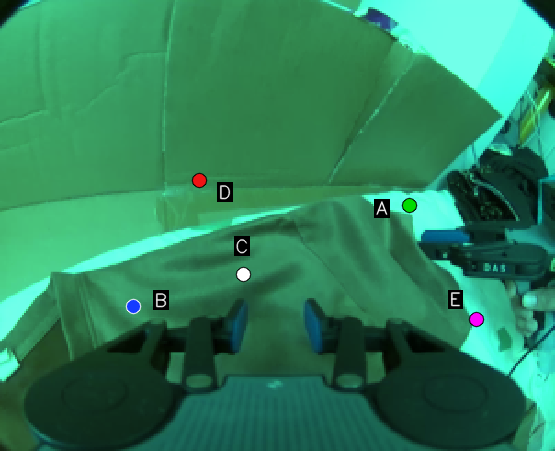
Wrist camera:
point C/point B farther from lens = Point C.
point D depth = 25.7 cm.
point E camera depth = 23.4 cm.
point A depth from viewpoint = 31.3 cm.
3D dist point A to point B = 33.6 cm.
